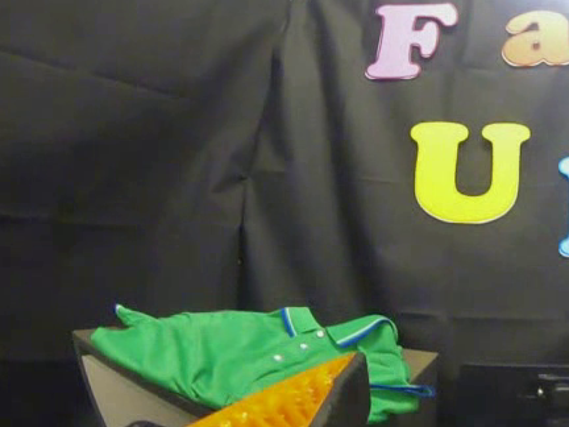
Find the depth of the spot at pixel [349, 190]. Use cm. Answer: 113 centimetres
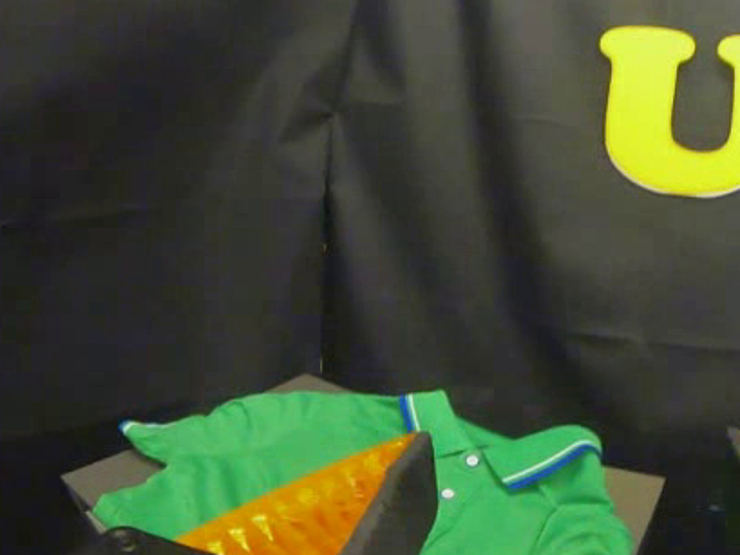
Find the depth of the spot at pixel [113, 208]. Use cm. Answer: 82 centimetres
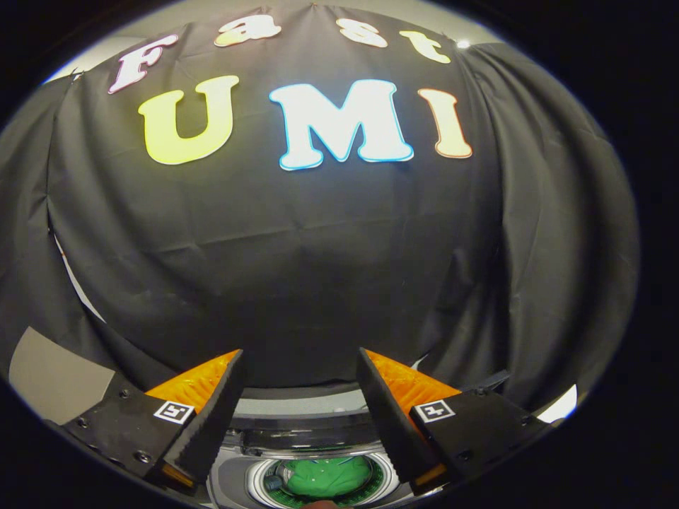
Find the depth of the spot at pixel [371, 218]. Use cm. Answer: 63 centimetres
